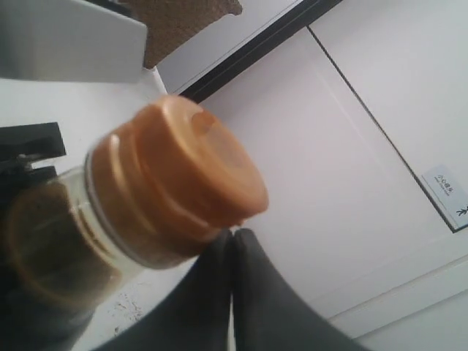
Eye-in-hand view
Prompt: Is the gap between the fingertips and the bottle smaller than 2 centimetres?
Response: no

